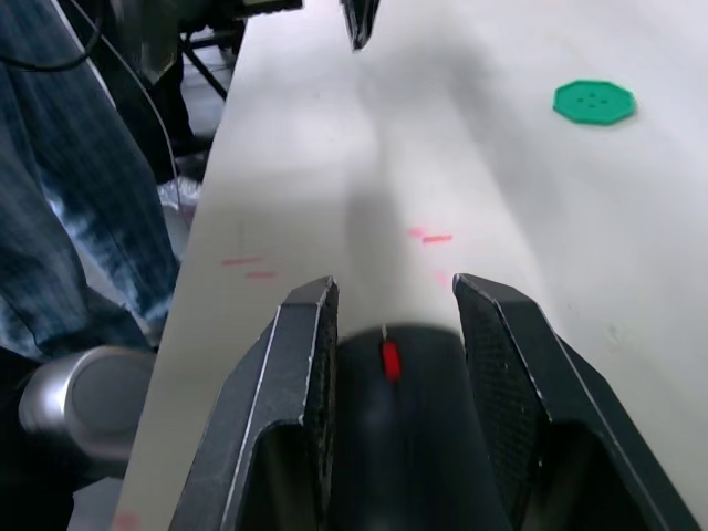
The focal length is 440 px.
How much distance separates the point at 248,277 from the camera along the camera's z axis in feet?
0.693

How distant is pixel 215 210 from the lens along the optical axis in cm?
24.7

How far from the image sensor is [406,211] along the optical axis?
225 mm

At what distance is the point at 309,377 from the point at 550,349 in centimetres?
3.7

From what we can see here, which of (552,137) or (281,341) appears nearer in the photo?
(281,341)

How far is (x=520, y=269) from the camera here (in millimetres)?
193

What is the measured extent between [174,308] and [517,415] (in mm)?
179

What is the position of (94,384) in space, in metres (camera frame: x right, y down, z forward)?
(-0.191, 0.093, 0.315)

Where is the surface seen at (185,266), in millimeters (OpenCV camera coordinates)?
(-87, 4, 223)

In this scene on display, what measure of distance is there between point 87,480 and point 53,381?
0.249ft

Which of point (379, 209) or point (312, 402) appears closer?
point (312, 402)

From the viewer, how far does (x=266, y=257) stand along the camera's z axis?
218 mm

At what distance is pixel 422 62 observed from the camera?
0.325 m

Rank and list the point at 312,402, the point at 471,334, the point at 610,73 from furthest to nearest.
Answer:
the point at 610,73
the point at 471,334
the point at 312,402

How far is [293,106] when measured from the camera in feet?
1.005

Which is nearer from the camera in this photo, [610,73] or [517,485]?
[517,485]

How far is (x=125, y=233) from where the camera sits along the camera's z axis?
0.861 m

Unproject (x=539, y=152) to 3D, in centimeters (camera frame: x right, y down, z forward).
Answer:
(10.3, -5.9, 24.2)

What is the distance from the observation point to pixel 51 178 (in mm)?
745

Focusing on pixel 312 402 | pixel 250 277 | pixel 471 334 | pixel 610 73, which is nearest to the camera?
pixel 312 402

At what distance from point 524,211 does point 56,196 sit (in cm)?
83.5

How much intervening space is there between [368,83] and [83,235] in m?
0.751

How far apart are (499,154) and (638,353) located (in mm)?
129
